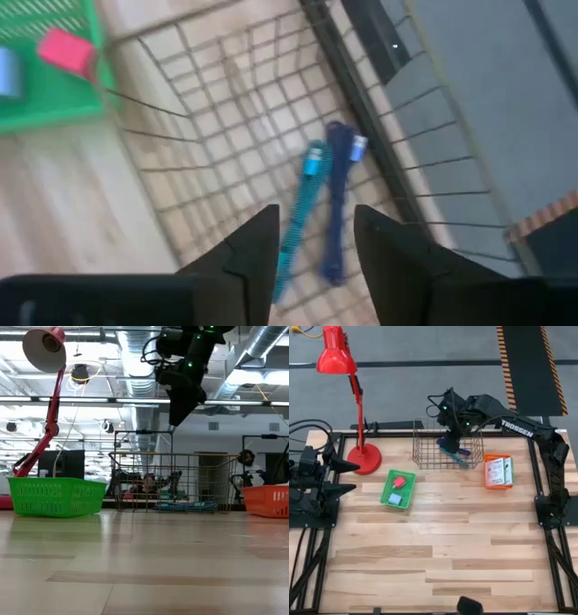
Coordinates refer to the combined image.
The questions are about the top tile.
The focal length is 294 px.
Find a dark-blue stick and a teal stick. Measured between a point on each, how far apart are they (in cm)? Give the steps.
Dark-blue stick: pixel (336, 204), depth ≈ 31.4 cm
Teal stick: pixel (302, 213), depth ≈ 30.5 cm
Gap across the image ≈ 3.7 cm
Depth gap = 31.4 - 30.5 = 0.9 cm
Straight-line distance = √(gap across the image² + depth gap²) = √(3.7² + 0.9²) = 3.8 cm
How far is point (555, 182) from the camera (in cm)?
128.4
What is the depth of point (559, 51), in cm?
135.8
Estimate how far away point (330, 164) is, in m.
0.316
